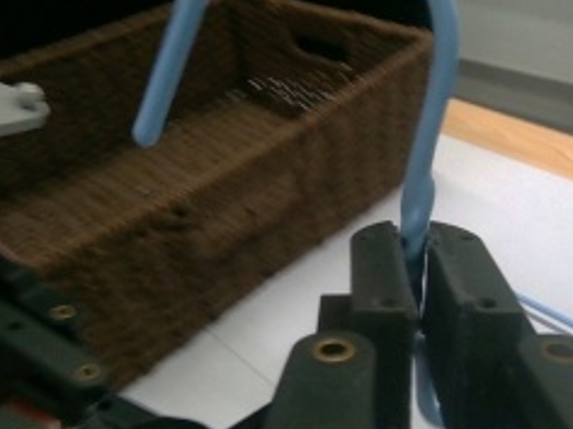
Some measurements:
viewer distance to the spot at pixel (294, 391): 61 millimeters.
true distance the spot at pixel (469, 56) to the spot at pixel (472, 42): 56 millimeters.
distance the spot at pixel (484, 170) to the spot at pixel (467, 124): 111 millimeters.
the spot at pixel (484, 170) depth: 451 millimeters.
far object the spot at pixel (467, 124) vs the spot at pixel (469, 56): The spot at pixel (469, 56).
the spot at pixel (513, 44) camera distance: 1727 millimeters.
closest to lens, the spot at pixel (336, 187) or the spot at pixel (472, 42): The spot at pixel (336, 187).
